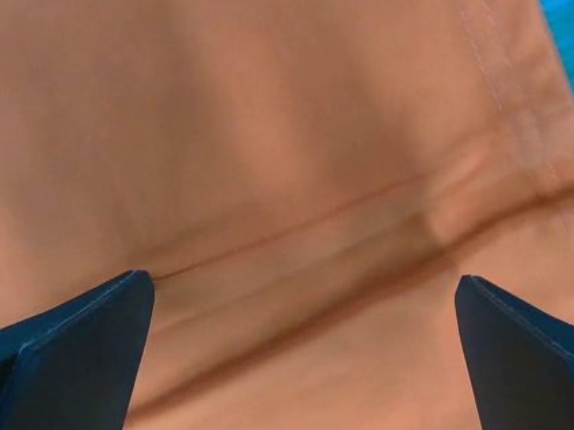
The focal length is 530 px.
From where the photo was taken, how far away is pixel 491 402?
0.390 ft

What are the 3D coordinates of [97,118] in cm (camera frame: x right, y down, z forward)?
(-5.2, -2.6, 14.7)

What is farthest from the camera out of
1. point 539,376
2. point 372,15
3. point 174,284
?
point 174,284

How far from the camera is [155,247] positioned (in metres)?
0.159

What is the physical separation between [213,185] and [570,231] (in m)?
0.111

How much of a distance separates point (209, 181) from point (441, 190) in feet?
0.224

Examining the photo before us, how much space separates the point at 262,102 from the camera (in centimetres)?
14.7

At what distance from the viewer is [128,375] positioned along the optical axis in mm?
133

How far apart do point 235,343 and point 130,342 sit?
4.3 cm

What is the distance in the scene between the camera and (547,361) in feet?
0.299

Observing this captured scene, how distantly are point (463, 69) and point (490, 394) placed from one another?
86 millimetres

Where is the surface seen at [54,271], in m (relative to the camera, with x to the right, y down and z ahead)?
(-0.069, 0.017, 0.161)

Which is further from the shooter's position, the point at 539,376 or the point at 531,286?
the point at 531,286

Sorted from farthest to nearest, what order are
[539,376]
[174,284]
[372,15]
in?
[174,284]
[372,15]
[539,376]

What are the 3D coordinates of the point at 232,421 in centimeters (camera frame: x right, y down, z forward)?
(-1.8, 7.0, 18.0)

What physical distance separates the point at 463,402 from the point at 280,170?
0.341 ft

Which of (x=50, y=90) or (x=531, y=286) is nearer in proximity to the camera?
(x=50, y=90)

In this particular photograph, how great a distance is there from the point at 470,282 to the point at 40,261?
0.124m

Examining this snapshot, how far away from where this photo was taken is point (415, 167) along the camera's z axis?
154mm

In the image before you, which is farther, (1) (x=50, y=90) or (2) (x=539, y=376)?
(1) (x=50, y=90)

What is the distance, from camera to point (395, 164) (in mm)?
154

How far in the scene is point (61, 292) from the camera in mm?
163

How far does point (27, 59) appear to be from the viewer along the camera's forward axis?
0.142 meters
